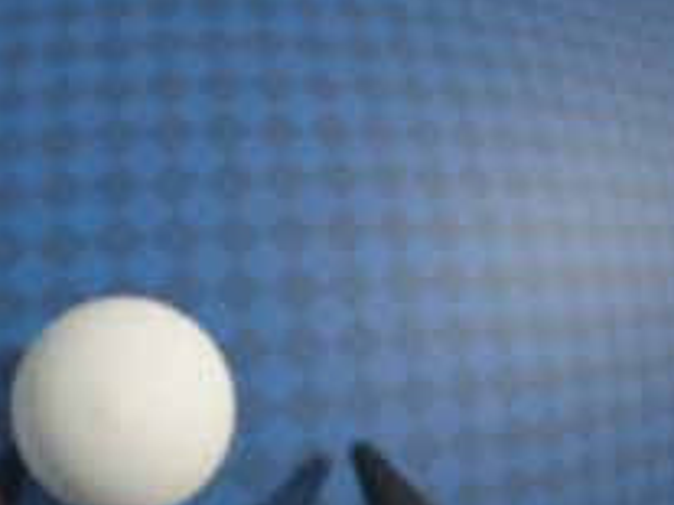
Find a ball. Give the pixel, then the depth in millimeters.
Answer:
(122, 408), 89 millimeters

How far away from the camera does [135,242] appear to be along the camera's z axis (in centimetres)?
14.2

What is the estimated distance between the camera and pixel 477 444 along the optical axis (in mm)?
156

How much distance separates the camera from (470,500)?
15.1 cm

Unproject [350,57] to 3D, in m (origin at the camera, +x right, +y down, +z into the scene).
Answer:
(0.006, -0.061, 0.177)

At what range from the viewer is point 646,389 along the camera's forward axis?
7.10 inches

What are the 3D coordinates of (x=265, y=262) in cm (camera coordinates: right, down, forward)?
(-1.9, 0.3, 15.1)

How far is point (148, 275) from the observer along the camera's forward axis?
0.141 m

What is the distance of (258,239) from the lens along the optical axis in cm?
15.2

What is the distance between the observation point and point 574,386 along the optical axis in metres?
0.171

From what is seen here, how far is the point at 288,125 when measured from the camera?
0.537 ft
